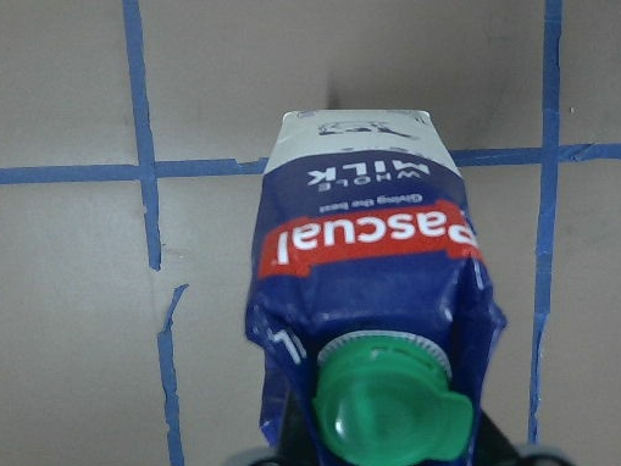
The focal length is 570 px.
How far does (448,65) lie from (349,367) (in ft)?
0.83

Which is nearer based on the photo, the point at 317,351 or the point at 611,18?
the point at 317,351

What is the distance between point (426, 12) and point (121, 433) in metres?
0.34

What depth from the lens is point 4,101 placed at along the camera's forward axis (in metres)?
0.35

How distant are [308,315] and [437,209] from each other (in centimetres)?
4.2

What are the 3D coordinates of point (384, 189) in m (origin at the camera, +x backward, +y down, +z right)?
(-0.149, -0.011, 0.020)

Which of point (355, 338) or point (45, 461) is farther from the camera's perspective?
point (45, 461)

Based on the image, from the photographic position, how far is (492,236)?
1.148ft

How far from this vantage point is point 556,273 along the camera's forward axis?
353 mm

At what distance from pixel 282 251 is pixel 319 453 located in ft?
0.15

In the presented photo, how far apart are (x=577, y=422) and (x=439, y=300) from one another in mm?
316

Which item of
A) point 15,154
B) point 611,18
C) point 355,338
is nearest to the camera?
point 355,338

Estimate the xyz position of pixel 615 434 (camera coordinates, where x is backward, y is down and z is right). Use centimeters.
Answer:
(-37.8, 13.7, 20.6)

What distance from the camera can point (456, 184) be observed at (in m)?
0.16

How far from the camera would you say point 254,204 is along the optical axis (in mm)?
354

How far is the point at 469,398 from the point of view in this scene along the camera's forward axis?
0.406ft

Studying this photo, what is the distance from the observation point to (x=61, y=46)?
13.27 inches

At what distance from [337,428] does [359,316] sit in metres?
0.02

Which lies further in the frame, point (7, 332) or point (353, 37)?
point (7, 332)

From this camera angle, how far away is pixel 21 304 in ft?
1.24

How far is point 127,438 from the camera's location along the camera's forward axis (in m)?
0.40

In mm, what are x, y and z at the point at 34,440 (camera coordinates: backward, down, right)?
(-404, 143, -190)

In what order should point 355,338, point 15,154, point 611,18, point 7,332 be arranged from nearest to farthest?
point 355,338, point 611,18, point 15,154, point 7,332
